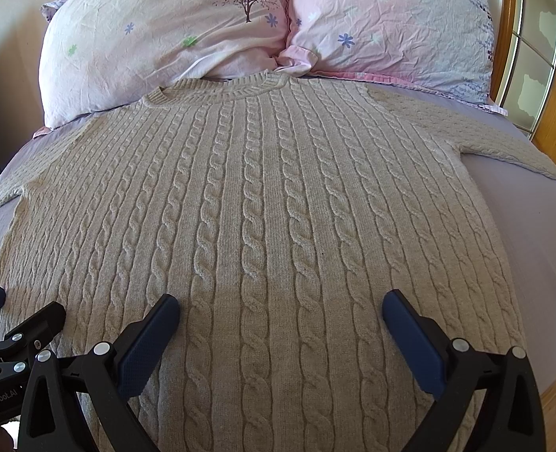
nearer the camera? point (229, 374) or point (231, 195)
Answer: Point (229, 374)
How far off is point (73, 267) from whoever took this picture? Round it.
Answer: 0.13 m
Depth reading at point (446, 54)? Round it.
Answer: 0.27 m
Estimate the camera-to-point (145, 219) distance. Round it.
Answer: 0.16 m
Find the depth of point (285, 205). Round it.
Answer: 0.16 m
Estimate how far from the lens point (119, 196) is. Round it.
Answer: 0.17 m
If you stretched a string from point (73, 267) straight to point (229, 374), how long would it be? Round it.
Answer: 0.14 m
